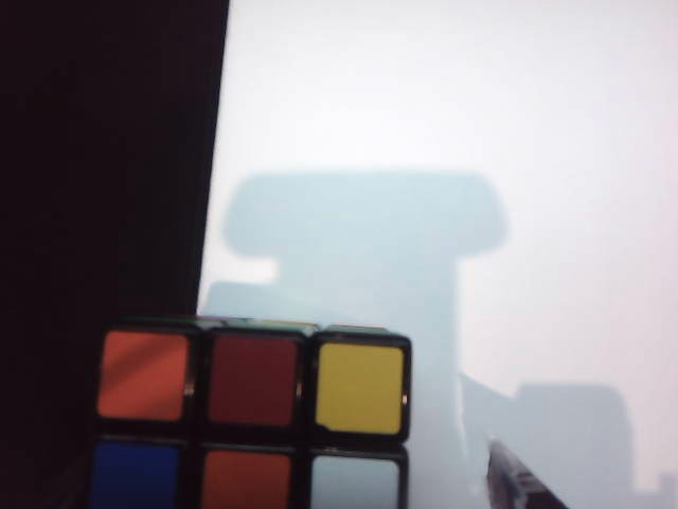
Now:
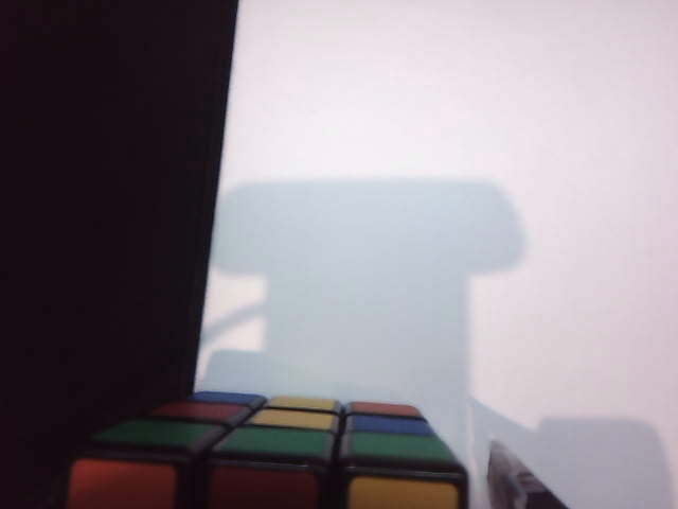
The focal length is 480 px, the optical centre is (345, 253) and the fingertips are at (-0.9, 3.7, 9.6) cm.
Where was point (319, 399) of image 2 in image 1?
[304, 320]
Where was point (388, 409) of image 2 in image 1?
[362, 328]
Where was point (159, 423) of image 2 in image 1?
[171, 319]
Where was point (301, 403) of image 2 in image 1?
[288, 320]
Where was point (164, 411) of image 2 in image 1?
[175, 316]
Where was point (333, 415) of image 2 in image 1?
[313, 325]
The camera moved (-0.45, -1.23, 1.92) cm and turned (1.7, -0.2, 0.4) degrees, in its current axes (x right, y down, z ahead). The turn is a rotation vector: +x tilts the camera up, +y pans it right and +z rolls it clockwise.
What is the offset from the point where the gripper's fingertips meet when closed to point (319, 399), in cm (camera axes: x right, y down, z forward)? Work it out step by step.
Match in image 1: (304, 320)
Lens distortion: small
Without the rotation = (304, 320) rotated by (-1.7, 0.2, -0.4) degrees = (306, 335)
Shift in y = 335 − 399 = -64 px
Pixels from centre = 335 − 253 = 82 px
Depth = (focal length × move down − pixels from centre × move ahead) ÷ shift = (480 × (-1.23) − 82 × 1.92) ÷ (-64) = (-590.4 − 157.44) ÷ (-64) = -747.84 ÷ (-64) = 11.7 cm
Right of the camera = (x − centre x) × depth ÷ focal length = (319 − 345) × 11.7 ÷ 480 = -0.6 cm
Down from the camera = (y − centre y) × depth ÷ focal length = (399 − 253) × 11.7 ÷ 480 = 3.6 cm
Offset = (right, down, depth) − fingertips = (-0.6, 3.6, 11.7) − (-0.9, 3.7, 9.6) = (0.3, -0.1, 2.1) cm
Is that point where the fingertips would close? no
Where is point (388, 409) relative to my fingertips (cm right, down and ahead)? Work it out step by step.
Match in image 1: (362, 328)
Lens distortion: small
Without the rotation = (362, 328) rotated by (-1.7, 0.2, -0.4) degrees = (364, 343)
Shift in y = 343 − 409 = -66 px
Pixels from centre = 343 − 253 = 90 px
Depth = (focal length × move down − pixels from centre × move ahead) ÷ shift = (480 × (-1.23) − 90 × 1.92) ÷ (-66) = (-590.4 − 172.8) ÷ (-66) = -763.2 ÷ (-66) = 11.6 cm
Right of the camera = (x − centre x) × depth ÷ focal length = (388 − 345) × 11.6 ÷ 480 = 1.0 cm
Down from the camera = (y − centre y) × depth ÷ focal length = (409 − 253) × 11.6 ÷ 480 = 3.8 cm
Offset = (right, down, depth) − fingertips = (1.0, 3.8, 11.6) − (-0.9, 3.7, 9.6) = (1.9, 0.1, 2.0) cm
Is that point where the fingertips would close? no
